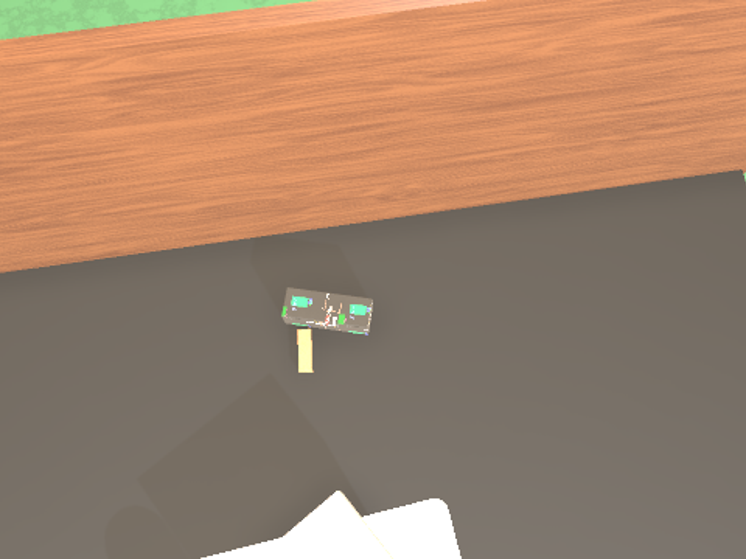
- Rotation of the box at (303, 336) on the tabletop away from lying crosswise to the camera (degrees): 87
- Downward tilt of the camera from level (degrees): 73
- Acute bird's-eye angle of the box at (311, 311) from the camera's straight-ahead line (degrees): 78
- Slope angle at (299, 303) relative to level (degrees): 0
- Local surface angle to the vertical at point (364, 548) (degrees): 90
